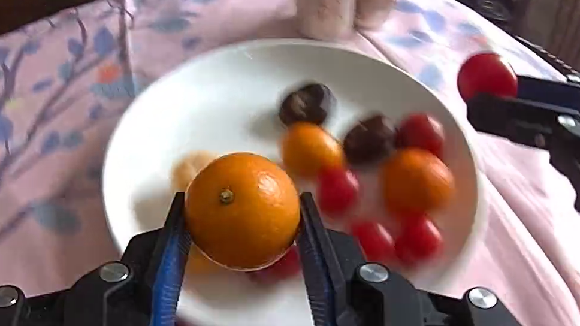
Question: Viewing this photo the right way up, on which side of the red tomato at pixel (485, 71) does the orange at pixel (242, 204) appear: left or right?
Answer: left

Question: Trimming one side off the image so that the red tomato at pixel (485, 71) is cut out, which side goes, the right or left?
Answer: right

